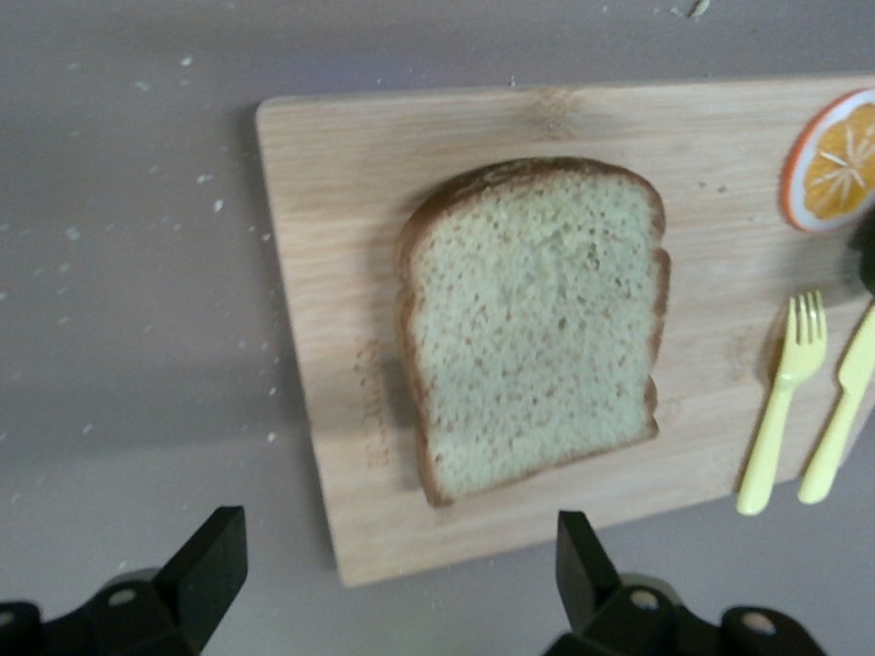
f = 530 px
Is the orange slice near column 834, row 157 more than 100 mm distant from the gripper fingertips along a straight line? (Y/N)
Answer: Y.
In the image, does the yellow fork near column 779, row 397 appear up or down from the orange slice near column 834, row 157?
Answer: down
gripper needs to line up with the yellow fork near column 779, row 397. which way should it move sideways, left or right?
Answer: right
